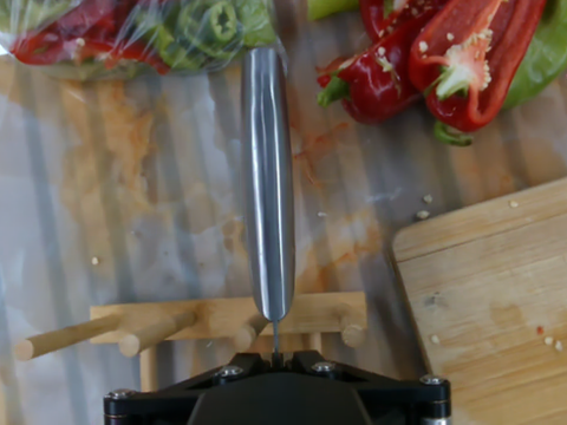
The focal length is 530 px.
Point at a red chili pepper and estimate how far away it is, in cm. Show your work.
Location: (470, 46)
Edge pixels: (424, 30), (515, 71)
Span in the image = √((515 − 424)² + (71 − 30)²) = 100 px
True span ≈ 5.1 cm
Distance from the camera = focal length × true span ÷ span in the image = 530 × 5.1 ÷ 100 = 27.0 cm
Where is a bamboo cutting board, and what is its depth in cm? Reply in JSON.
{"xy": [528, 267], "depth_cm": 28.9}
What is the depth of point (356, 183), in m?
0.317
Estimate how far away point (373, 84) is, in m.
0.278
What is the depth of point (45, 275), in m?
0.328
